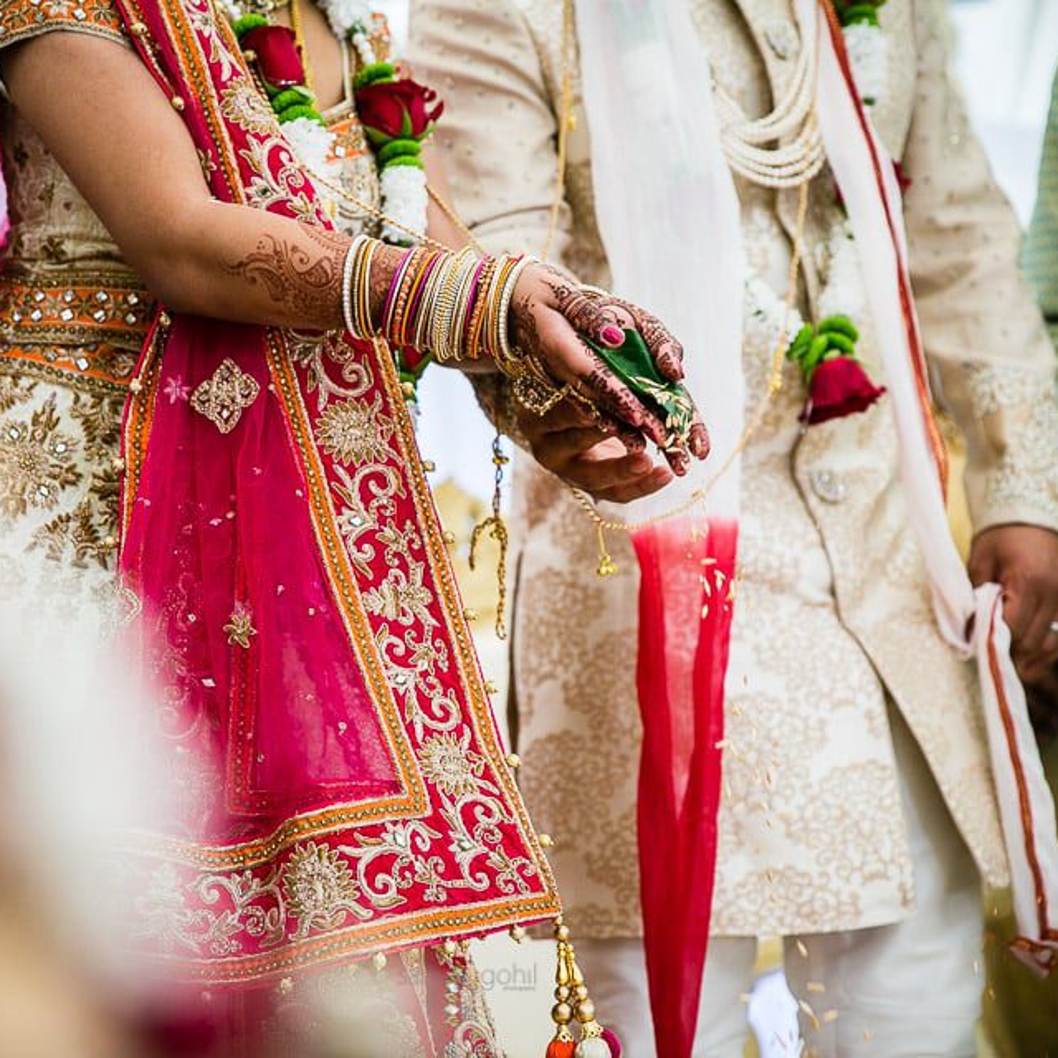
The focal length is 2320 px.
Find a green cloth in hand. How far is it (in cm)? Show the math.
Pixel: (650, 386)
Edge pixels: (586, 338), (686, 450)
Size in the image = √((686 - 586)² + (450 - 338)²) = 150 px
Real size ≈ 8.8 cm
Depth = focal length × real size / size in the image = 2320 × 8.8 / 150 = 136.1 cm
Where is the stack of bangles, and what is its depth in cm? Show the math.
Pixel: (447, 311)
Edge pixels: (344, 262), (571, 390)
Size in the image = √((571 - 344)² + (390 - 262)²) = 261 px
Real size ≈ 15.3 cm
Depth = focal length × real size / size in the image = 2320 × 15.3 / 261 = 136.0 cm
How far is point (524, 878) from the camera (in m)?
1.375
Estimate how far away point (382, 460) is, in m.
1.479
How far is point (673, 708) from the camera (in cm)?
177.5
